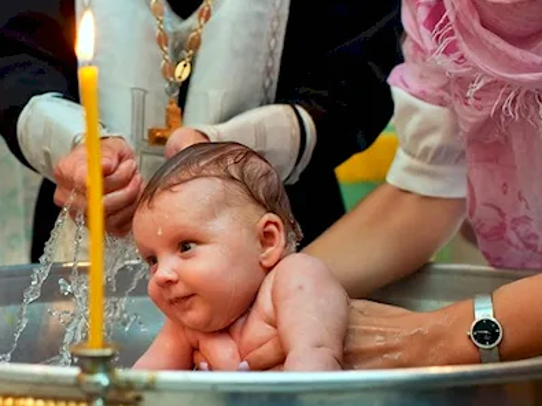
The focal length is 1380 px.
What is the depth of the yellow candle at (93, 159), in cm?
75.4
